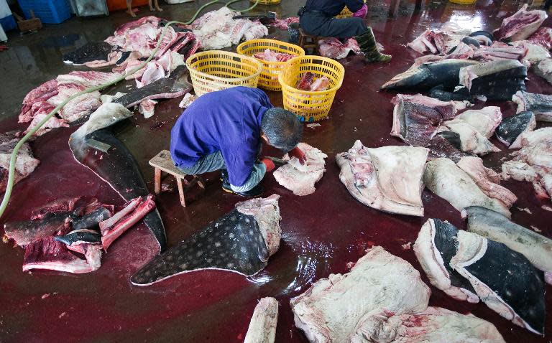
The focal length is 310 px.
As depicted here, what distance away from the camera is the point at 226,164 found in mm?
2832

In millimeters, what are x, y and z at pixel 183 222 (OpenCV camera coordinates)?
(-882, 491, 2920)

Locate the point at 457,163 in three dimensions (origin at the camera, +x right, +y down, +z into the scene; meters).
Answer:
(1.98, -0.08, 3.33)

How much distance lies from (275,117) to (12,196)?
285 centimetres

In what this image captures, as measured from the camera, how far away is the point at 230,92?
261 cm

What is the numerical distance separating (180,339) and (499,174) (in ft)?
12.1

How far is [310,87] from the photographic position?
4191 mm

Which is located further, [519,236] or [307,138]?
[307,138]

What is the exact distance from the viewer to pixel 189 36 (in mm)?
5406

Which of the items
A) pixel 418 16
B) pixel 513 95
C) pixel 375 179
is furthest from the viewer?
pixel 418 16

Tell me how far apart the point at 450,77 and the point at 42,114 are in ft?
18.5

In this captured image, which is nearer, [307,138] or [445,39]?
[307,138]

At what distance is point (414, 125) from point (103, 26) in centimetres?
672

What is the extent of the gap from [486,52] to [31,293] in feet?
21.8

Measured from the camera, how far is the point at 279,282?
2.49 m

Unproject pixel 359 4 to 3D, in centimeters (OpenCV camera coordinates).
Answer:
(147, -293, 537)

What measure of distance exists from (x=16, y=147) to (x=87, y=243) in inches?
64.8

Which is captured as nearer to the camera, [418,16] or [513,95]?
[513,95]

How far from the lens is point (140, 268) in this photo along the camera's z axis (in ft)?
8.27

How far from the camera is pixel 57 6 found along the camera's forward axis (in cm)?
654

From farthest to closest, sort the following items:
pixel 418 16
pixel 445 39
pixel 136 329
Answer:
pixel 418 16 > pixel 445 39 > pixel 136 329

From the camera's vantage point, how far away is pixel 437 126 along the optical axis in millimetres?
3904

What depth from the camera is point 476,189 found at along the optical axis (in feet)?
9.81
